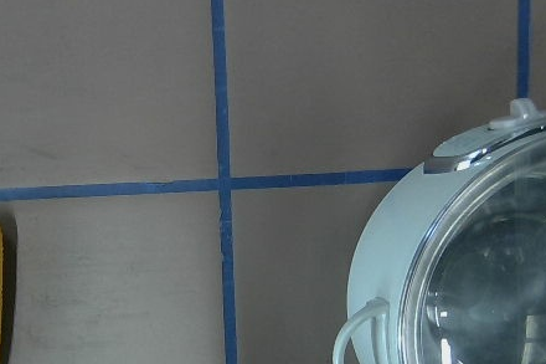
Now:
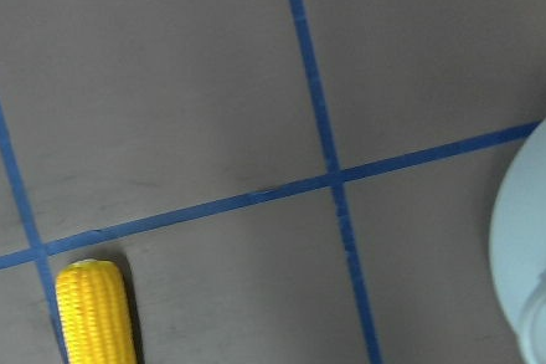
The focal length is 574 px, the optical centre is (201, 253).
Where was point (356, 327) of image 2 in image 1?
[219, 328]
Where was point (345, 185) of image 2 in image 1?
[232, 192]
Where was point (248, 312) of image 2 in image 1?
[120, 295]
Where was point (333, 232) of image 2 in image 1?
[212, 235]
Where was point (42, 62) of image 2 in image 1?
out of view
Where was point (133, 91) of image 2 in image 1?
[49, 65]
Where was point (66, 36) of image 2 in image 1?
out of view
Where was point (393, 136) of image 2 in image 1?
[283, 156]
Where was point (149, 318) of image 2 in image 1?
[25, 283]
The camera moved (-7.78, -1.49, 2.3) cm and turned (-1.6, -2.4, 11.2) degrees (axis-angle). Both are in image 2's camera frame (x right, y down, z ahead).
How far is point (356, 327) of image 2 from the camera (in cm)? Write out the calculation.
Match in image 1: (219, 328)
Lens distortion: small
Corrected for the turn = (219, 328) rotated by (1.6, 2.4, -11.2) degrees = (256, 305)
Disparity in x = 256 − 356 = -100 px
Pixels from centre = 256 − 201 = 55 px
Depth = (focal length × move right − pixels from centre × move ahead) ÷ disparity = (574 × (-7.78) − 55 × 2.3) ÷ (-100) = (-4465.72 − 126.5) ÷ (-100) = -4592.22 ÷ (-100) = 45.9 cm
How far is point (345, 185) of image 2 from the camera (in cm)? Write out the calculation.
Match in image 1: (232, 192)
Lens distortion: small
Corrected for the turn = (232, 192) rotated by (1.6, 2.4, -11.2) degrees = (242, 168)
Disparity in x = 242 − 345 = -103 px
Pixels from centre = 242 − 201 = 41 px
Depth = (focal length × move right − pixels from centre × move ahead) ÷ disparity = (574 × (-7.78) − 41 × 2.3) ÷ (-103) = (-4465.72 − 94.3) ÷ (-103) = -4560.02 ÷ (-103) = 44.3 cm
